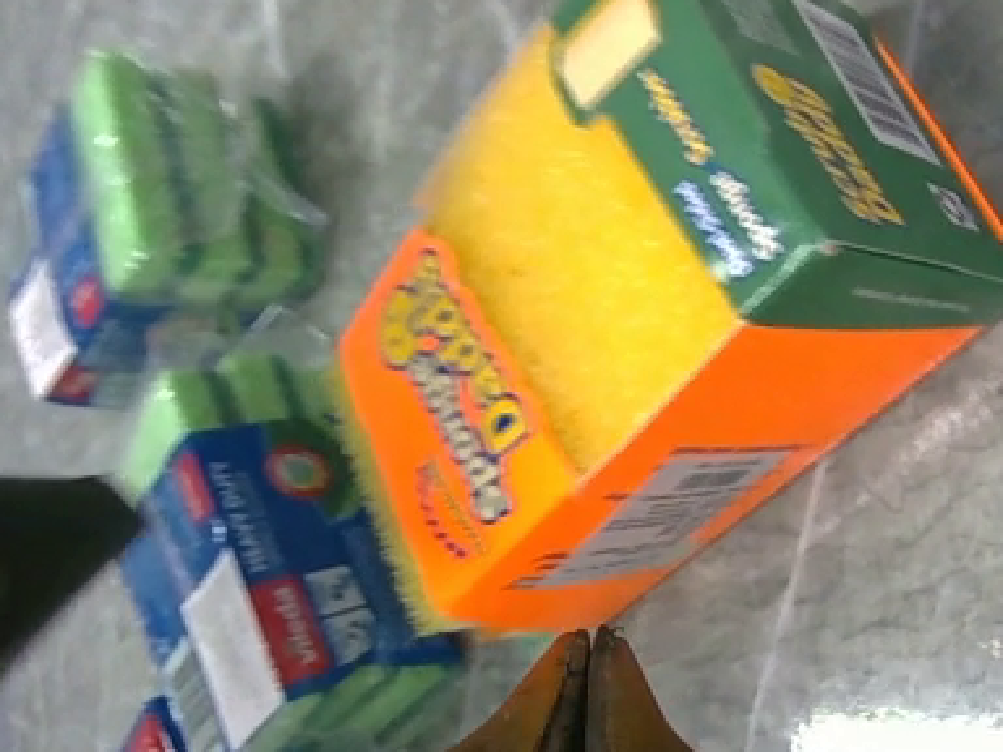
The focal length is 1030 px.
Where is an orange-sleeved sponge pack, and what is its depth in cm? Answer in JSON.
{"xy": [706, 236], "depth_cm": 15.2}
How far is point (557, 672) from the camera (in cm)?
12.4
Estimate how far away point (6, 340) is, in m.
0.615
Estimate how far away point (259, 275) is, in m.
0.342
